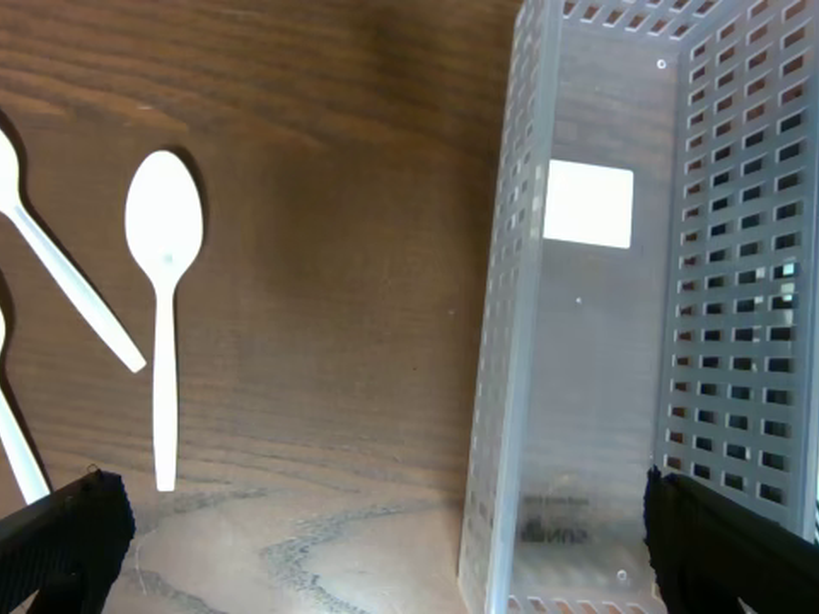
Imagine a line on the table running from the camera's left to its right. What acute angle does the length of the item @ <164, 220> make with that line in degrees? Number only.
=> 89
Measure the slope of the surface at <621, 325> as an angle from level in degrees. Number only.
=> 0
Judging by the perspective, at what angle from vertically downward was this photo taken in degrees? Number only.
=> 10
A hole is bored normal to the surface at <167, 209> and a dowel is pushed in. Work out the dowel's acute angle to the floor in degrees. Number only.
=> 87
